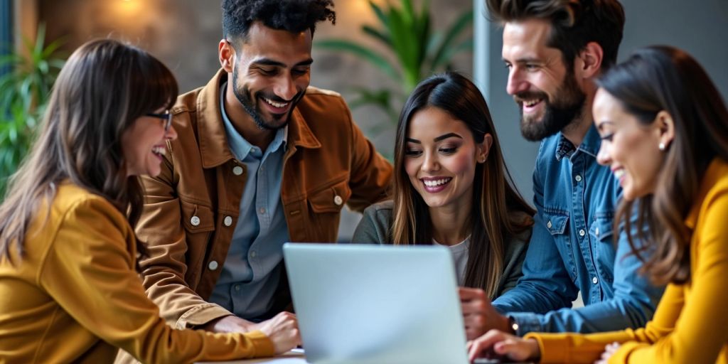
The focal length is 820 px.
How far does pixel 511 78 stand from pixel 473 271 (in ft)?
1.86

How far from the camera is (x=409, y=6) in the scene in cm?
509

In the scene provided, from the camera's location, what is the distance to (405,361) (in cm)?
147

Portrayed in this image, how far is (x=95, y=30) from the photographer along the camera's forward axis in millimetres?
5680

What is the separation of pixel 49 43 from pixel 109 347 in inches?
177

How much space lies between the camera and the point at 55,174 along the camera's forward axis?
5.26ft

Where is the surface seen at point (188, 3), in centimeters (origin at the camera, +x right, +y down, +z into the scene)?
(-121, -123, 569)

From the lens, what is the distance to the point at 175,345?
156 centimetres

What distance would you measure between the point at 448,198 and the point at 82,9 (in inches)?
167

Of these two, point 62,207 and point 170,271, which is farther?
point 170,271

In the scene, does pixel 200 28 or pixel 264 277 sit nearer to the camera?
pixel 264 277

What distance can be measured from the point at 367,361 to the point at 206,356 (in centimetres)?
33

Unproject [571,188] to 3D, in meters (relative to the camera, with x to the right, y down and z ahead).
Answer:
(0.50, 0.01, 1.99)

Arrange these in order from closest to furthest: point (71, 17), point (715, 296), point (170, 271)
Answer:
point (715, 296), point (170, 271), point (71, 17)

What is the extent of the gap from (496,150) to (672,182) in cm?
90

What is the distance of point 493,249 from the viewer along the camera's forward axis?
7.20 feet

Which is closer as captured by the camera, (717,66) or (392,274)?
(392,274)

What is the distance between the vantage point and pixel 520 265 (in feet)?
7.14

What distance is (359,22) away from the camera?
19.1 ft

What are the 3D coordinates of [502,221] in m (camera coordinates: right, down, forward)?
(0.38, 0.11, 2.24)

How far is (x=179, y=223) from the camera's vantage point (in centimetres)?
220

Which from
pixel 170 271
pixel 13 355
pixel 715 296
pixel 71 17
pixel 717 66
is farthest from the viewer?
pixel 71 17

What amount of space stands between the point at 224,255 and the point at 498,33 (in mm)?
1824
